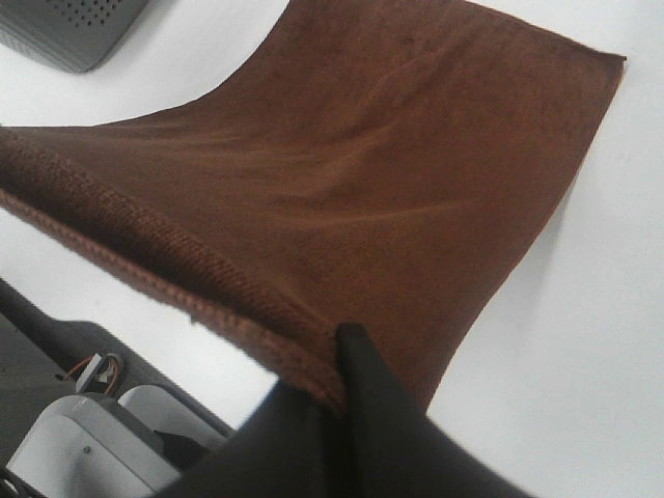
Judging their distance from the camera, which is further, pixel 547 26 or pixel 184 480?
pixel 547 26

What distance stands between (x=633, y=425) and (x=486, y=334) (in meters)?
0.123

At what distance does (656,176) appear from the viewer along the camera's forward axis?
0.421m

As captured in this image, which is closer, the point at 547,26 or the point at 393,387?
the point at 393,387

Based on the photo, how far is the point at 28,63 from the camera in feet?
1.986

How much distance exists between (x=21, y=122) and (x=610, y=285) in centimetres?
62.0

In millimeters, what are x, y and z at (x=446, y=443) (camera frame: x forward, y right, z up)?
(72, 16, -29)

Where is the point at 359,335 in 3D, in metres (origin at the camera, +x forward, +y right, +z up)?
(0.112, 0.006, -0.022)

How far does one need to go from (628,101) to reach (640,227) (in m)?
0.109

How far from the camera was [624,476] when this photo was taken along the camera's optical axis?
0.389m

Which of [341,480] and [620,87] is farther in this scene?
[620,87]

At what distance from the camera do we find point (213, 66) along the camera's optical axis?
0.546 metres

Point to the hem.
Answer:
[156,270]

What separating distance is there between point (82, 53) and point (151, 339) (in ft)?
1.022

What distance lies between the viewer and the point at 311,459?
0.225 feet

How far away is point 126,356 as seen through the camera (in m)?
0.503

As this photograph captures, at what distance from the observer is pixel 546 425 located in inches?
16.04

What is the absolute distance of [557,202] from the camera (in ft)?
1.417
